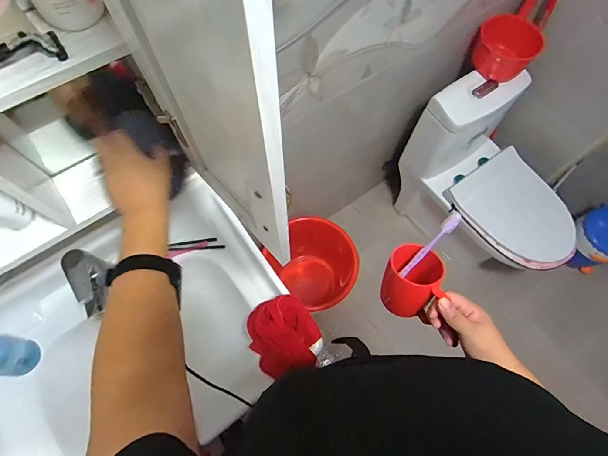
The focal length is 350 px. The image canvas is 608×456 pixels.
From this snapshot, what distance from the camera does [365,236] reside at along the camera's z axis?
1.766 metres

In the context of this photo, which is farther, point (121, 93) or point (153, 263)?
point (121, 93)

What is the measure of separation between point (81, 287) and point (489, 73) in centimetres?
127.1

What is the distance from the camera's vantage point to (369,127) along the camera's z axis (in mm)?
1444

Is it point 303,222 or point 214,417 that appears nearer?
point 214,417

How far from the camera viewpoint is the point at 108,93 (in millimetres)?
548

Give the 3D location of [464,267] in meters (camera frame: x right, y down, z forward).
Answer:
(0.823, 0.200, 1.742)

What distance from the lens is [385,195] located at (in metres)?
1.671

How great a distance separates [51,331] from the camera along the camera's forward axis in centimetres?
74.5

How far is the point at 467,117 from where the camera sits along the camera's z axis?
1.164 metres

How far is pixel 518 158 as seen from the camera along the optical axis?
1.365 m

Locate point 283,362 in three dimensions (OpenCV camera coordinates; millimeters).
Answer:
(-38, 265, 680)

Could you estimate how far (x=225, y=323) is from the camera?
2.676 ft

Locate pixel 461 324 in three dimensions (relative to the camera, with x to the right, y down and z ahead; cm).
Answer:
(21.9, 13.3, 47.5)

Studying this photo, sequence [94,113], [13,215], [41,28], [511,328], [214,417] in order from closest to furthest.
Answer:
[41,28] < [13,215] < [94,113] < [214,417] < [511,328]

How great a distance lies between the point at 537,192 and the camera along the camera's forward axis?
4.526 ft

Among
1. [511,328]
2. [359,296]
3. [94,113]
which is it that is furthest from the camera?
[511,328]

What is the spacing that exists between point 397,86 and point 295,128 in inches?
19.30

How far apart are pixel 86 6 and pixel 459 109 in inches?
42.98

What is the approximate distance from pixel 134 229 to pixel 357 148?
48.89 inches

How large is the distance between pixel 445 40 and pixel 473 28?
0.093 metres

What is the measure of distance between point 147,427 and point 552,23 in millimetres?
1547
